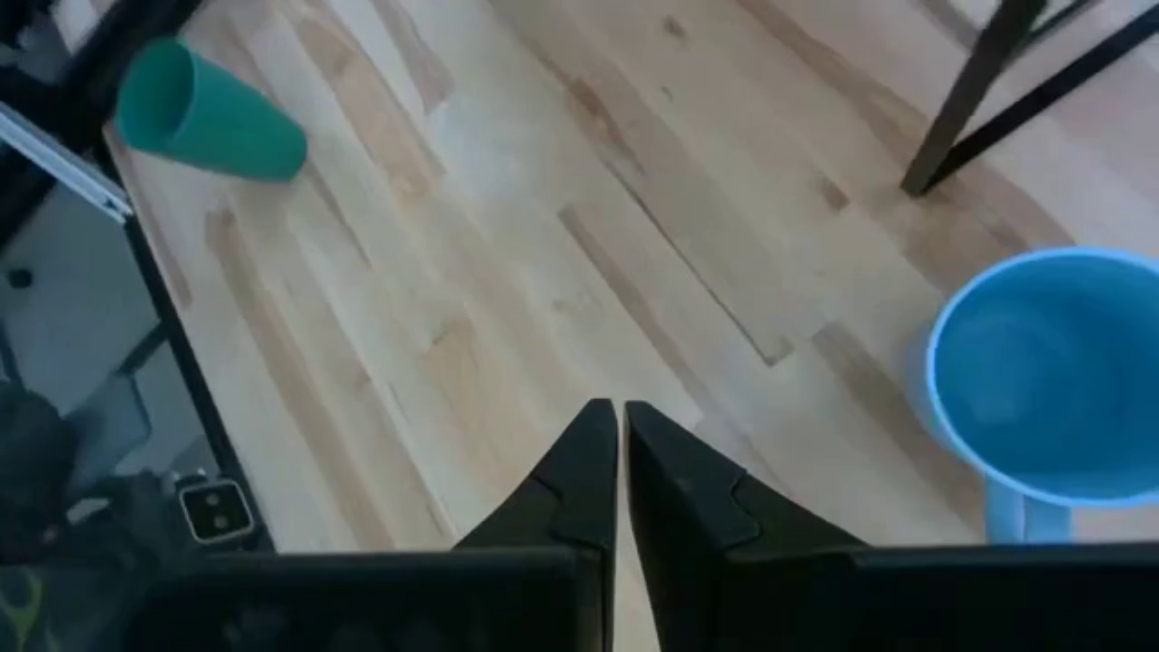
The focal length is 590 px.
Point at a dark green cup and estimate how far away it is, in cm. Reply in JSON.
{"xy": [194, 118], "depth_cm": 37.3}
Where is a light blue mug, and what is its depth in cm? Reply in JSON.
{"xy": [1036, 354], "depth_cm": 26.8}
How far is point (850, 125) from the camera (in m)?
0.314
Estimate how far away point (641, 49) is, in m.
0.366
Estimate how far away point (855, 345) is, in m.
0.301
